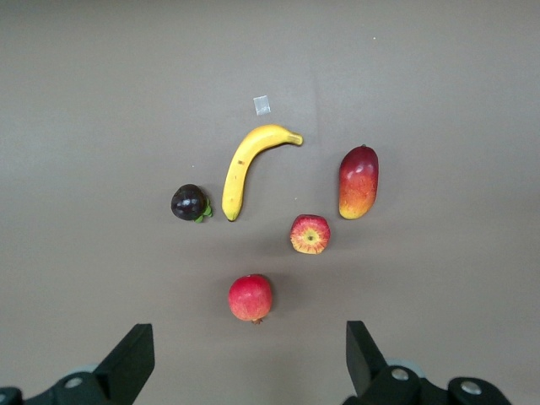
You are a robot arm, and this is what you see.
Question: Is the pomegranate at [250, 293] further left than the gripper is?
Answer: yes

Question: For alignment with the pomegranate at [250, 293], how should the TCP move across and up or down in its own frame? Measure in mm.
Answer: 28 mm left / 116 mm down

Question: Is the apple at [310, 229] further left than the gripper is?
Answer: no

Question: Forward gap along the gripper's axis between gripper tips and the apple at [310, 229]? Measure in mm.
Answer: 362 mm

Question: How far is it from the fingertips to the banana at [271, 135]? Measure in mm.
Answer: 414 mm

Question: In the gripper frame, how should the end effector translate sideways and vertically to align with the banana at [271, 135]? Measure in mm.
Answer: 7 mm right / 145 mm up

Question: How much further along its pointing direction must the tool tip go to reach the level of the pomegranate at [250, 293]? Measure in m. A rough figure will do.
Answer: 0.37 m

